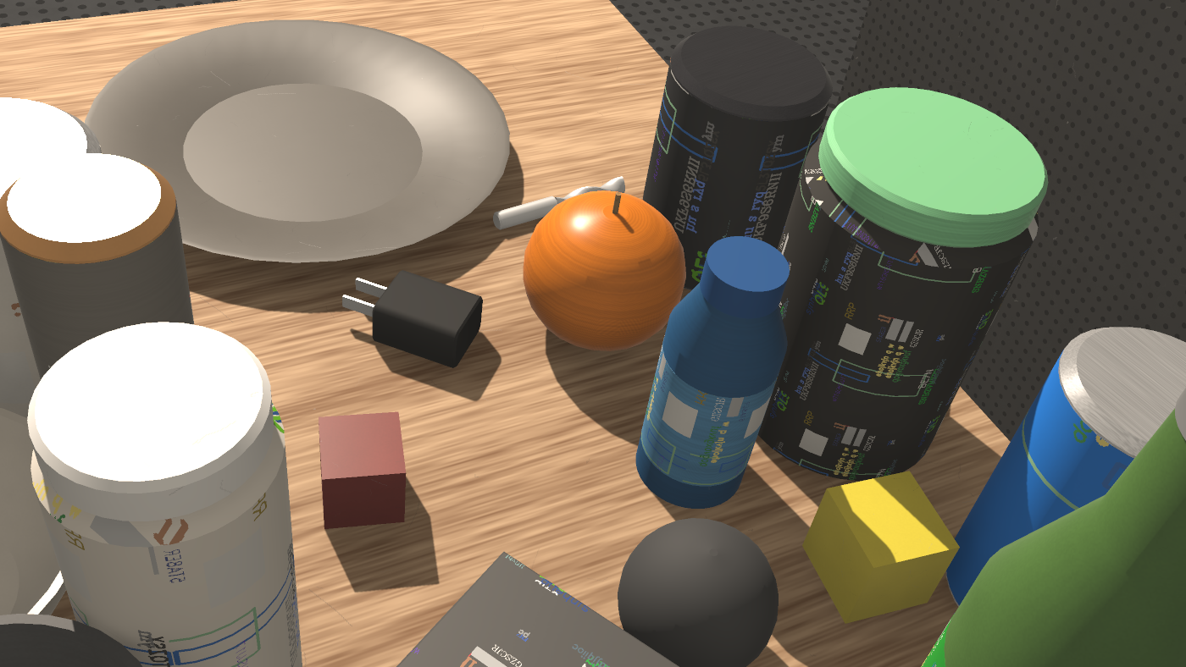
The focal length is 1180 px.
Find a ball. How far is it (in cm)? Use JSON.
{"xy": [699, 594], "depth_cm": 39.2}
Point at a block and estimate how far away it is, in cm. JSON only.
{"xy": [362, 470], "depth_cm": 43.8}
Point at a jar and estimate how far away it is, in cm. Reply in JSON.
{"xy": [895, 274], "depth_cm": 42.2}
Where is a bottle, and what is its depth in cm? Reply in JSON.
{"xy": [715, 376], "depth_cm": 43.0}
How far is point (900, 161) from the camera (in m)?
0.42
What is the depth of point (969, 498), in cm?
50.7
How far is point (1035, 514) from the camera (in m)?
0.41
